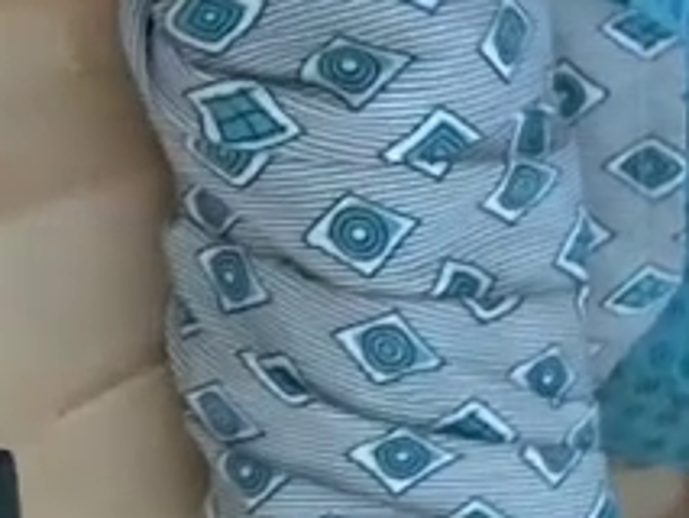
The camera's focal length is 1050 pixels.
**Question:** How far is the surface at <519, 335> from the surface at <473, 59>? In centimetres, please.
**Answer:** 6.2

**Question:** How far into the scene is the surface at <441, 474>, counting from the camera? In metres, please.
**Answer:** 0.237

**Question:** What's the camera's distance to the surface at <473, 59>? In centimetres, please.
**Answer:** 22.0

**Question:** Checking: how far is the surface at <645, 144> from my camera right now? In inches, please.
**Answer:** 11.6

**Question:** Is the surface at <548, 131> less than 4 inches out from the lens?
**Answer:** no

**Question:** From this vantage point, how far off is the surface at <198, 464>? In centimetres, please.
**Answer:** 27.2

